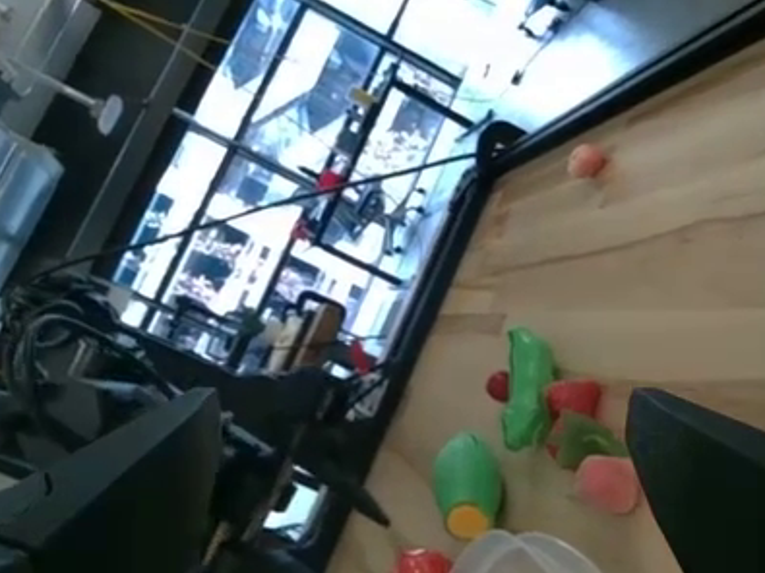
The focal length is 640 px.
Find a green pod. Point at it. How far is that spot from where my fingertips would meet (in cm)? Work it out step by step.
Where the fingertips would meet: at (444, 413), depth ≈ 10.9 cm
Green pod: at (465, 465), depth ≈ 43.4 cm
Forward = object depth - fingertip depth = 43.4 - 10.9 = 32.5 cm
Right of the fingertips ≈ 4.6 cm
Down from the fingertips ≈ 9.1 cm
Straight-line distance = sqrt(forward^2 + right^2 + down^2) = sqrt(32.5^2 + 4.6^2 + 9.1^2) = 34.1 cm
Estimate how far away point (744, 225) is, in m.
0.34
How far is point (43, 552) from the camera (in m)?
0.06
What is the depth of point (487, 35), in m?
4.32
